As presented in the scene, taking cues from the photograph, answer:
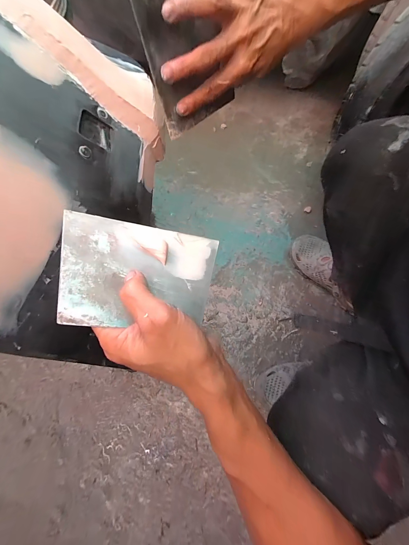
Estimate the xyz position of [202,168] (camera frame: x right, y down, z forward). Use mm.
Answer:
(-7, -342, 766)

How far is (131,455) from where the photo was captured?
565 mm

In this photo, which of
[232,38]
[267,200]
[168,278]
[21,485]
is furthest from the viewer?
[267,200]

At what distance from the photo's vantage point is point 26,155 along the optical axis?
0.737 ft

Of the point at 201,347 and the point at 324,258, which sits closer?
the point at 201,347

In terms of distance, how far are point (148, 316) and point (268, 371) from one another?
0.538 metres

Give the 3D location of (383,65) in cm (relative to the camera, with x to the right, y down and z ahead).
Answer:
(31.8, -36.8, 41.5)

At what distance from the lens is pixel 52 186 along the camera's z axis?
240mm

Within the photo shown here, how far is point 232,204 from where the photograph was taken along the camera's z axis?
2.425ft

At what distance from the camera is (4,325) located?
8.76 inches

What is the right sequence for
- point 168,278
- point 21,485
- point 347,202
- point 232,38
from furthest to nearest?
1. point 21,485
2. point 347,202
3. point 232,38
4. point 168,278

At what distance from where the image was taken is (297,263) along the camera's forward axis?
2.155 ft

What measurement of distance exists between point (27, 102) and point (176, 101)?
15.4 centimetres

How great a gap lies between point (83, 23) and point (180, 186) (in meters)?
0.482

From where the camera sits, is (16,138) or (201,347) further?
(16,138)

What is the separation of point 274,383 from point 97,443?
1.504 ft

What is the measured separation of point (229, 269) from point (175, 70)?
0.492 meters

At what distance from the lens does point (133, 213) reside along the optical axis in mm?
305

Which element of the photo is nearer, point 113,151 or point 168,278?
point 168,278

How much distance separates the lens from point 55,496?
0.517 metres

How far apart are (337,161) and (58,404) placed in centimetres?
80.4

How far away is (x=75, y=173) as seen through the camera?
0.838 feet

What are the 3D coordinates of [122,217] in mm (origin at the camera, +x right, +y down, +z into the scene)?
(-103, -69, 292)
